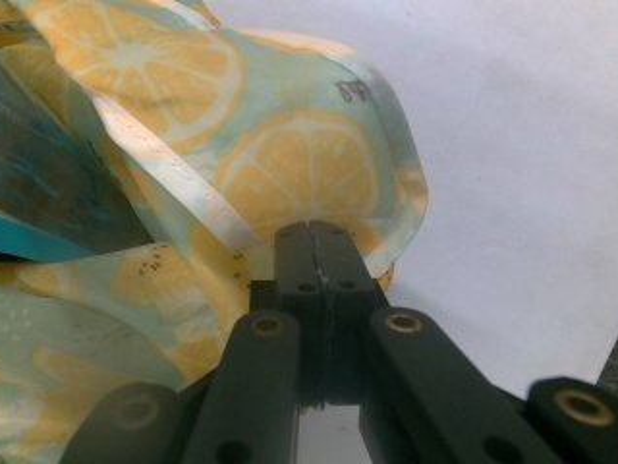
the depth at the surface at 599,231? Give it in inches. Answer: 8.3 inches
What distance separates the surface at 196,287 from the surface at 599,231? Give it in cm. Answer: 19.5 centimeters
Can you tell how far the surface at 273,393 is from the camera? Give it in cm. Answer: 5.6 centimeters
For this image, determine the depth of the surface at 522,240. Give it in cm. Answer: 21.0 centimeters
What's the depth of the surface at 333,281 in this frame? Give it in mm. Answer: 85 millimeters
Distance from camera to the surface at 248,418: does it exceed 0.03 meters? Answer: Yes
